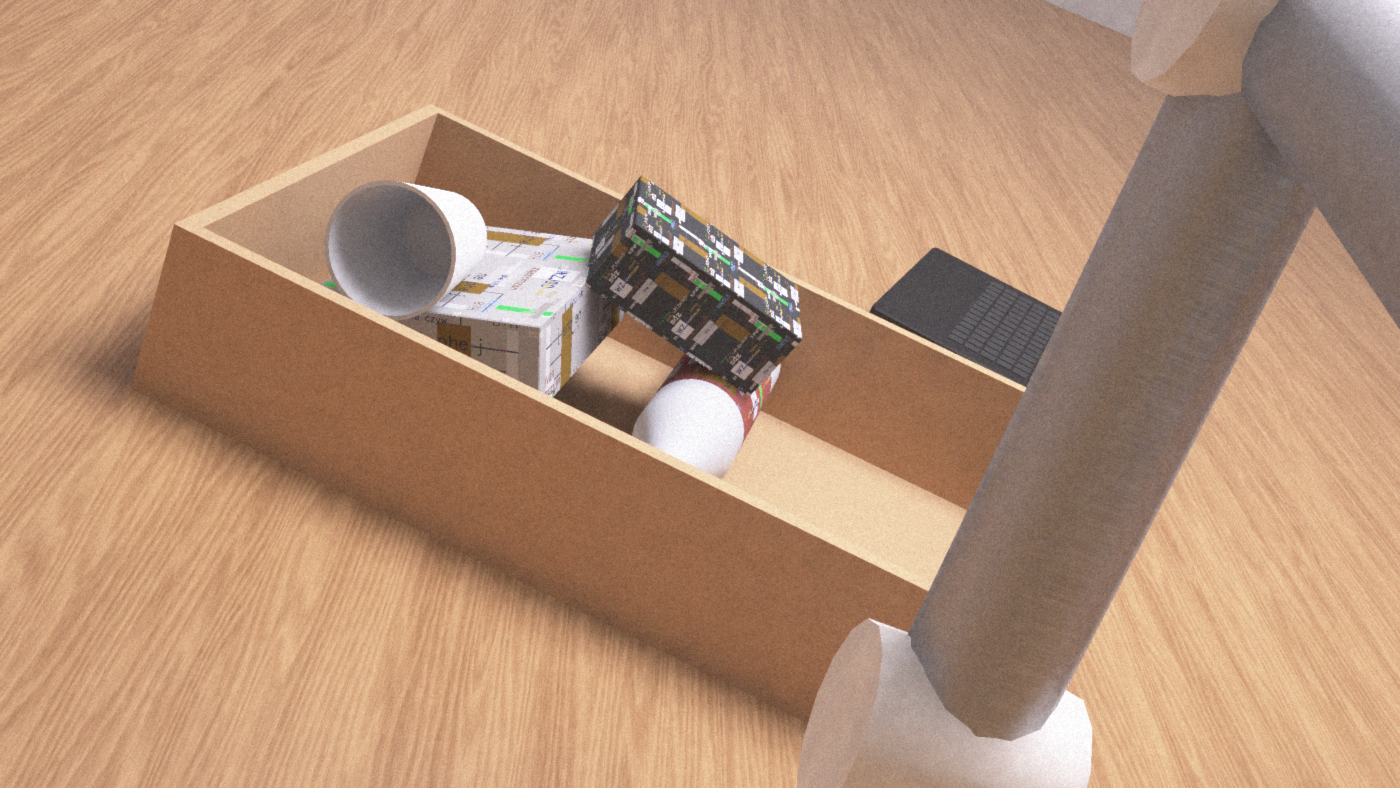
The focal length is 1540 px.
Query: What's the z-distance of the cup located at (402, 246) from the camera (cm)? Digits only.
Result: 108.3
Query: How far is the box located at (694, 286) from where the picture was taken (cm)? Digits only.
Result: 110.2
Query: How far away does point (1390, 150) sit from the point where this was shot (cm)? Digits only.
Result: 46.0
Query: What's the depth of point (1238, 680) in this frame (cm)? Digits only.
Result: 123.0
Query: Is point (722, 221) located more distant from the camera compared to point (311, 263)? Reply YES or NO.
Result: YES
